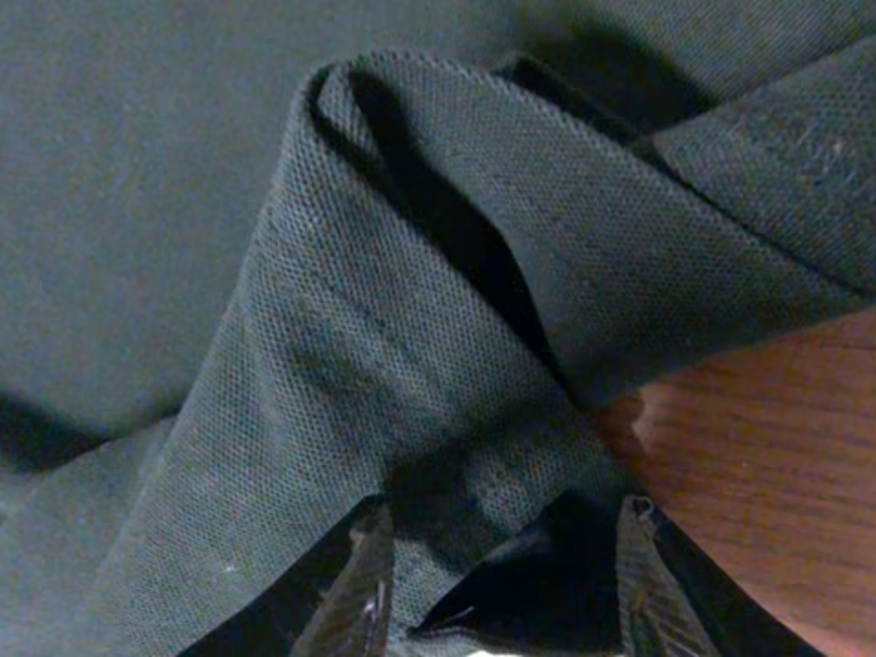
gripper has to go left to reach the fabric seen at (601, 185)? No.
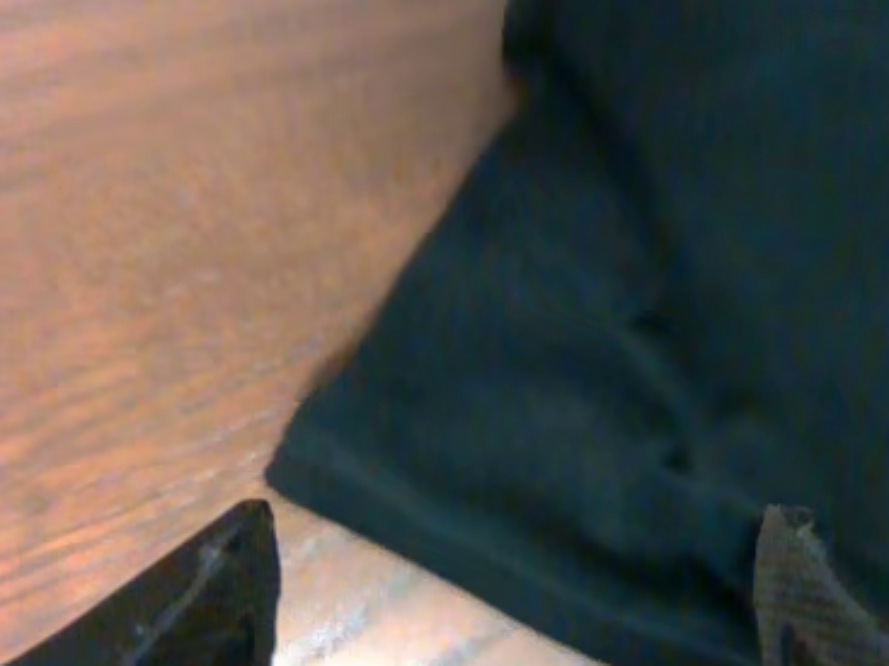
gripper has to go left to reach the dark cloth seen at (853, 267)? No.
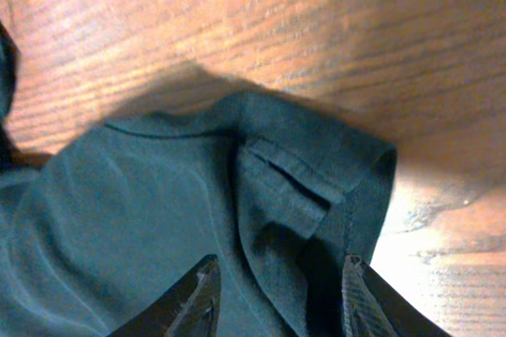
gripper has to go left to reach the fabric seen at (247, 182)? Yes.
